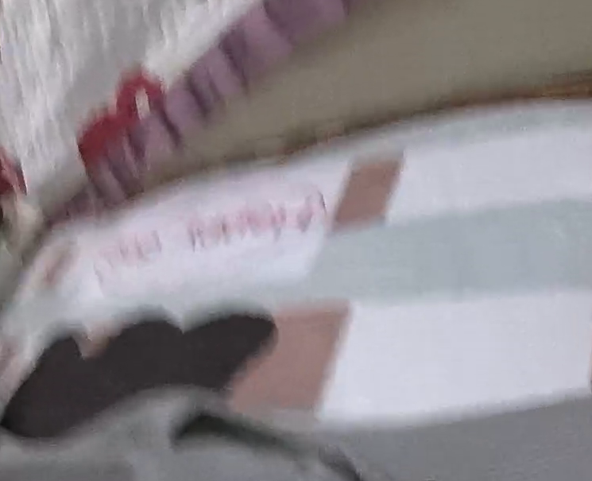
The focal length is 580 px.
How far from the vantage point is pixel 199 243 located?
0.488 metres

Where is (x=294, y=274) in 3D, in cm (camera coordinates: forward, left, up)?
(38.6, 0.1, -2.2)

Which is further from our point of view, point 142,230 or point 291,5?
point 142,230

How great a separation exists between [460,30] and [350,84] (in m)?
0.100

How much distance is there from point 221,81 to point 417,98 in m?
0.158

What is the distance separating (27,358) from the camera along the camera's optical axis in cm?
55.0

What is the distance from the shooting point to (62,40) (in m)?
0.499

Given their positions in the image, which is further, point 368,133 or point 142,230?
point 142,230

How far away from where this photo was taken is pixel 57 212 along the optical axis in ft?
2.472

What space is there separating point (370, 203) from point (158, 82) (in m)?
0.238

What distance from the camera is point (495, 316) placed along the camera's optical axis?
0.273 m

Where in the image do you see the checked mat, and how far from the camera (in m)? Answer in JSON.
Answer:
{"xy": [475, 338], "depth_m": 0.271}

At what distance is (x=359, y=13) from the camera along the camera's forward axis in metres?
0.379

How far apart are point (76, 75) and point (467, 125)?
0.362 m

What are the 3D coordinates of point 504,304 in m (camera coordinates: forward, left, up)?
(0.275, -0.102, -0.029)

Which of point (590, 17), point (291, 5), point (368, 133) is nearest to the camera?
point (590, 17)

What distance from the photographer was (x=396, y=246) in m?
0.350

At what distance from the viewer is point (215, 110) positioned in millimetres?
505
